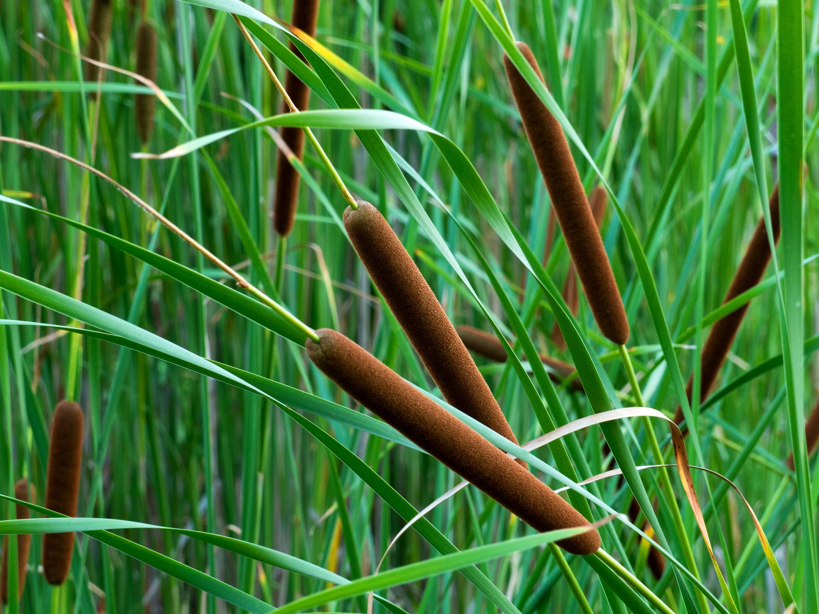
Q1. how long is the fuzzy brown cylinder at [570, 202]
I need it in cm. Answer in a sentence.
A1. The overall length of the fuzzy brown cylinder at [570, 202] works out to 16 cm.

